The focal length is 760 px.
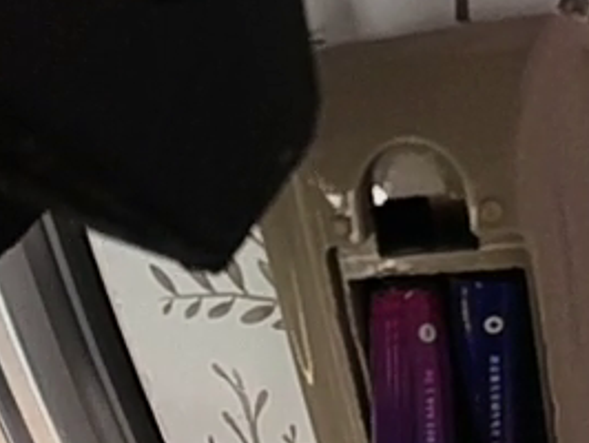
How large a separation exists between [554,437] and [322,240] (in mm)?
36

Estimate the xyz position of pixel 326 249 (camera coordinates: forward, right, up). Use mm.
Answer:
(89, 4, -3)

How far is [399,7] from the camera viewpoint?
0.10 meters

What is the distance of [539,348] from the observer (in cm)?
8.2

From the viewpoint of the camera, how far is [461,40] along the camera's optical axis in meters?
0.08

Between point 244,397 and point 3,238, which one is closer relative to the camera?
point 3,238

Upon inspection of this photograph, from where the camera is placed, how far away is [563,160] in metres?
0.08

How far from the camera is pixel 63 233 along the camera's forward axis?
0.15 metres

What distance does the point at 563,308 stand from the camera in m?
0.08

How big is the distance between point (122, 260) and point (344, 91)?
0.203 ft

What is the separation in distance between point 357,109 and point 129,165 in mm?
48

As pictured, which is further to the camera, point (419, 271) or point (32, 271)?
point (32, 271)

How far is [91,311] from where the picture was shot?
15.6 centimetres

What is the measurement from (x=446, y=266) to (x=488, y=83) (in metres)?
0.02

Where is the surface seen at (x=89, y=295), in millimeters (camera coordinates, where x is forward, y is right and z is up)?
(156, -43, -16)

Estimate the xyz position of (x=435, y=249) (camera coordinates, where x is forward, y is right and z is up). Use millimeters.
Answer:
(84, 16, -3)

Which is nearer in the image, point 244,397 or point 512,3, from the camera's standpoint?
point 512,3

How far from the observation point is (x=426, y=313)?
8.6 cm

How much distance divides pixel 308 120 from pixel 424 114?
33 mm

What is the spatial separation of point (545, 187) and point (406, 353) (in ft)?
0.08

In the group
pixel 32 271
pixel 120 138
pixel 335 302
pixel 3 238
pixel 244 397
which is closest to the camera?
pixel 120 138

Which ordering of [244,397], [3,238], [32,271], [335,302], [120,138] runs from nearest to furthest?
[120,138] < [3,238] < [335,302] < [244,397] < [32,271]

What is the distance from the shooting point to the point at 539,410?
88 millimetres
